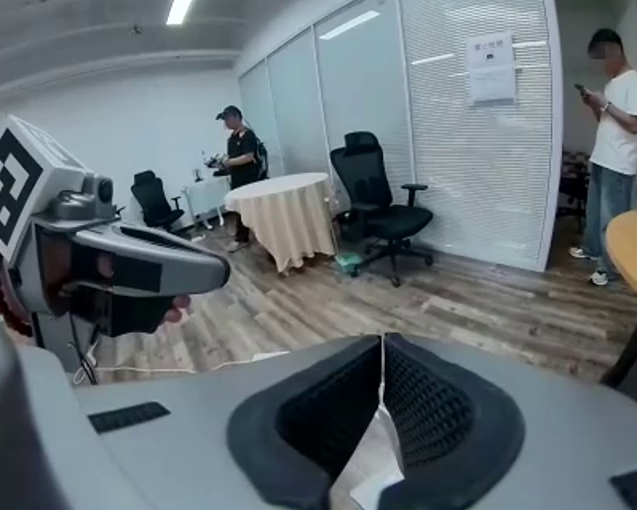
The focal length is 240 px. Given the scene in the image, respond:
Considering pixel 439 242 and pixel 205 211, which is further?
pixel 205 211

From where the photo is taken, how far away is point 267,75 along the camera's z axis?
2923 millimetres

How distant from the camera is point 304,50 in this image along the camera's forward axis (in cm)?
220.1

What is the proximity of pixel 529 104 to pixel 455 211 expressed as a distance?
0.973m

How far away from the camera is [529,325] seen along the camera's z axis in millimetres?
1013

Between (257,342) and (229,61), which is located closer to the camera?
(257,342)

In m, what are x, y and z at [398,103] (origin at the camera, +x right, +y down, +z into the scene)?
(0.602, -1.239, 1.646)

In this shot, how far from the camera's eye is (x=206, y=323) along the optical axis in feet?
5.975

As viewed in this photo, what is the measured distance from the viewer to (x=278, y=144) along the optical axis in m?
3.340

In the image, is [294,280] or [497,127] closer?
[497,127]

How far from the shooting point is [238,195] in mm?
2039

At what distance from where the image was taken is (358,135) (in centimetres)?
167.9

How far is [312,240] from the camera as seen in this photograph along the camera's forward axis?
6.963 ft

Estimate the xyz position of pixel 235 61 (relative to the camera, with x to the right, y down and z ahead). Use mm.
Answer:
(-1656, -3240, 3486)

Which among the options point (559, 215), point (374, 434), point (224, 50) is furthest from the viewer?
point (224, 50)

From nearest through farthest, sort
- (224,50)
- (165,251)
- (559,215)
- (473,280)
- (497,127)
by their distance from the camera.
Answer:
(165,251), (497,127), (473,280), (559,215), (224,50)

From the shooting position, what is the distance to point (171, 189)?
3742mm

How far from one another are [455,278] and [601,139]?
1.410 meters

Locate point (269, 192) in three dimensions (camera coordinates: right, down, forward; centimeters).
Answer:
(-40.8, -48.7, 193.5)

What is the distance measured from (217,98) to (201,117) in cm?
43.4

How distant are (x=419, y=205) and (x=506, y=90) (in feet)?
3.816

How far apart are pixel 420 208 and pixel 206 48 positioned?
13.909 feet

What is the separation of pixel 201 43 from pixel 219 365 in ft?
14.590
